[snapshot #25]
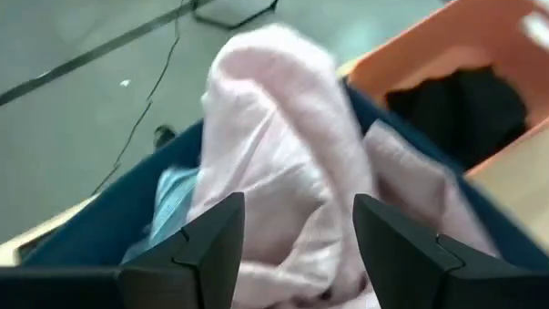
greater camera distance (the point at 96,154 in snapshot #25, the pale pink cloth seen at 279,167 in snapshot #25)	point at 96,154 in snapshot #25
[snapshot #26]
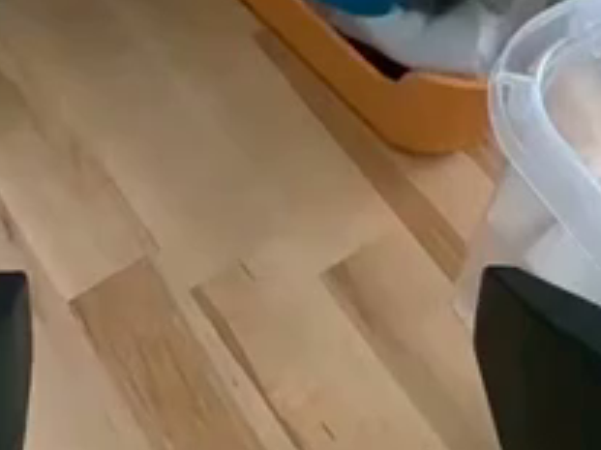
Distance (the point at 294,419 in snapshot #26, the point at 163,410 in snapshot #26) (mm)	49
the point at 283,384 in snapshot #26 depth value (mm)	365
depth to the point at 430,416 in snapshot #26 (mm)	367
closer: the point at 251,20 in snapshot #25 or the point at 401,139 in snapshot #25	point at 401,139 in snapshot #25
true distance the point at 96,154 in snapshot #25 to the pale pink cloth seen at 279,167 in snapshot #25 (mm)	1434
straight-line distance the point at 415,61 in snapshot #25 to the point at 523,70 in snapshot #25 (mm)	111
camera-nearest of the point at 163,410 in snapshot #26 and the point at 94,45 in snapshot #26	point at 163,410 in snapshot #26
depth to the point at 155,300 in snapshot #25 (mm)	42
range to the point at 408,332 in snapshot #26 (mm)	380
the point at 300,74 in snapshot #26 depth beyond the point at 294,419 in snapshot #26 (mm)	65
